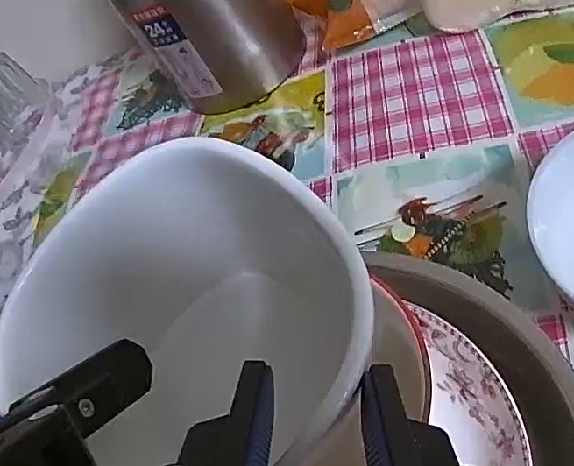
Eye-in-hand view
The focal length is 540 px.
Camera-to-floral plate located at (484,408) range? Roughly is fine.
About 19 centimeters
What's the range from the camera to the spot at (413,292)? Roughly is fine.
About 22 centimeters
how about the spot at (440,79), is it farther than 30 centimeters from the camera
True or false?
True
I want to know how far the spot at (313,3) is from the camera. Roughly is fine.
About 43 centimeters
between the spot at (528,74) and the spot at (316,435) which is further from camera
The spot at (528,74)
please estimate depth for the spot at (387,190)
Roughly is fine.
About 33 centimeters
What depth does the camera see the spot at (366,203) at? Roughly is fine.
About 33 centimeters
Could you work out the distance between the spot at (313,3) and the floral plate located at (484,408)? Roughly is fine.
About 36 centimeters
